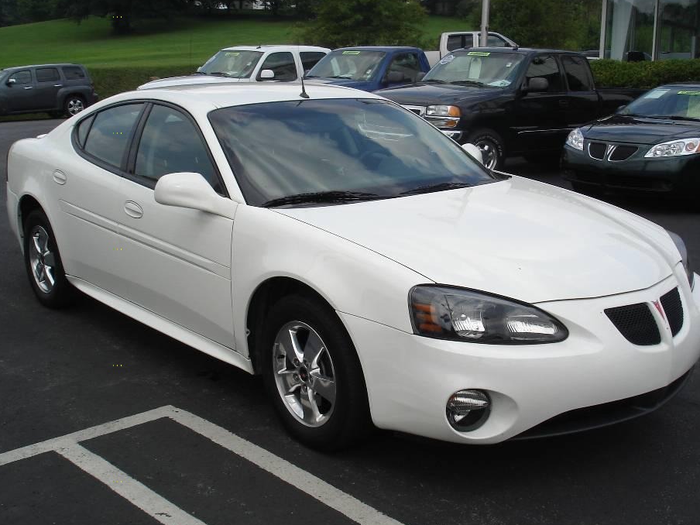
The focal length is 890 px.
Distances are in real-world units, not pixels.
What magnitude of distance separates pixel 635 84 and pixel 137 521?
17930 mm

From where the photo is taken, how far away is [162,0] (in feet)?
264

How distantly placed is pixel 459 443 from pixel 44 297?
376 centimetres

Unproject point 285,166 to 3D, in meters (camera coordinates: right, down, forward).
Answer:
(-0.33, -0.48, 4.50)

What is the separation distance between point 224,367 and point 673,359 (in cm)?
254

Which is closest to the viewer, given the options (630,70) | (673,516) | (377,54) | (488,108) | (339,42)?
(673,516)

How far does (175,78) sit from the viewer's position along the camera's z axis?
1718 cm

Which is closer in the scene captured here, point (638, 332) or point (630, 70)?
point (638, 332)

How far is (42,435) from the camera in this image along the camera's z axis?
13.9ft

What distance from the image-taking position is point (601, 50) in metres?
27.4

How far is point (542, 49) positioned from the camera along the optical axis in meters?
13.2

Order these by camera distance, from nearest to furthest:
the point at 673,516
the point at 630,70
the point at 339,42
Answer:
1. the point at 673,516
2. the point at 630,70
3. the point at 339,42

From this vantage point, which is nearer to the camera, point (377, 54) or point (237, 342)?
point (237, 342)

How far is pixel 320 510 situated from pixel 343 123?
2.28 meters

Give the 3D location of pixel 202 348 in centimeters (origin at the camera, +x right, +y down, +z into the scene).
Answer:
(-76, 44, 456)

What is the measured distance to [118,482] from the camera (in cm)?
373

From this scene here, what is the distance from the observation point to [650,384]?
3.59 meters

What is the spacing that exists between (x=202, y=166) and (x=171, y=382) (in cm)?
122

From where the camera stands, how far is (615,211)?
15.5ft

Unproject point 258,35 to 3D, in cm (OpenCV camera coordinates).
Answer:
(-744, -1842, 7243)

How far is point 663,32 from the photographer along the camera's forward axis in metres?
25.2

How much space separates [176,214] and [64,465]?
1.38m
